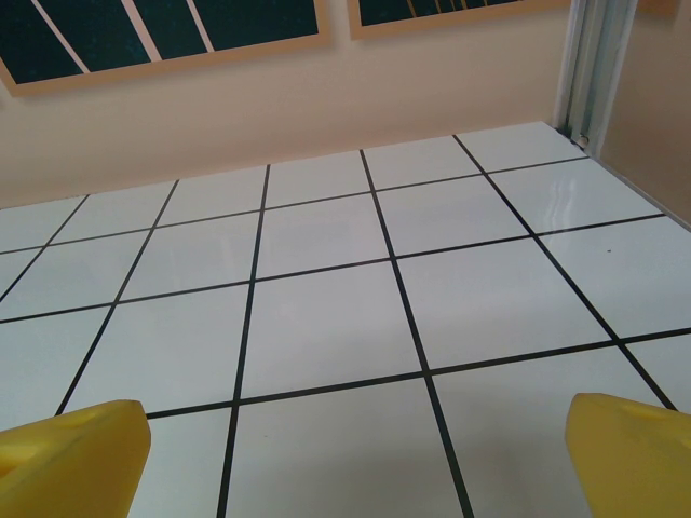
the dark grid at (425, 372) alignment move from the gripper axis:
Right 4 cm, then down 8 cm
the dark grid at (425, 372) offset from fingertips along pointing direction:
10 cm
